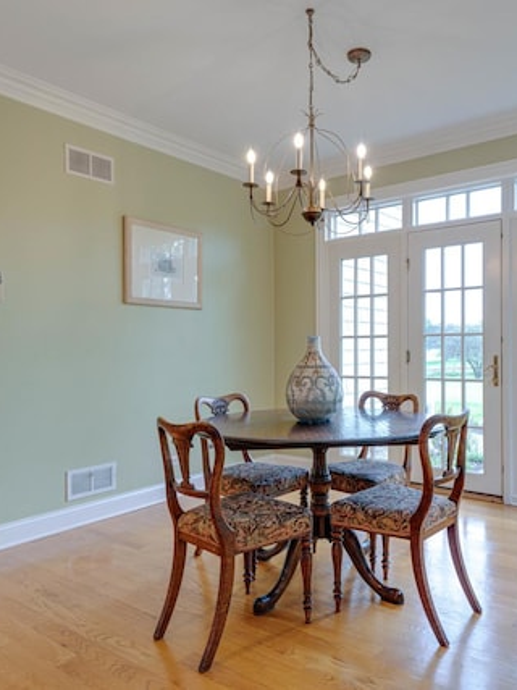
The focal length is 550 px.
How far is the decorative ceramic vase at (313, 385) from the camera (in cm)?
252.0
